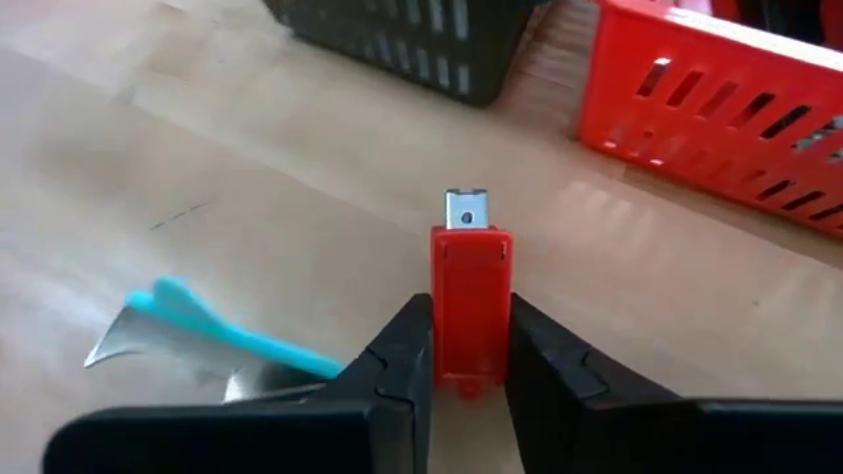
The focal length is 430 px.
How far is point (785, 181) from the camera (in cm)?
10.9
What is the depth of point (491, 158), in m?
0.133
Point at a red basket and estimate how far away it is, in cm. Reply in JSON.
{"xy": [713, 107], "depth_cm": 9.5}
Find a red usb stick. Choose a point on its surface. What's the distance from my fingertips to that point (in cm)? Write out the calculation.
Where the fingertips would meet: at (470, 310), depth ≈ 10.9 cm
Red usb stick: at (469, 245), depth ≈ 8.3 cm
Forward = object depth - fingertip depth = 8.3 - 10.9 = -2.6 cm
Right of the fingertips ≈ -0.3 cm
Down from the fingertips ≈ -1.7 cm
Distance = sqrt(forward^2 + right^2 + down^2) = sqrt((-2.6)^2 + (-0.3)^2 + (-1.7)^2) = 3.1 cm
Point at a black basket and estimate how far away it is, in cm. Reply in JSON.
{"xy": [443, 41], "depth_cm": 11.6}
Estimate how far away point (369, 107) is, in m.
0.143
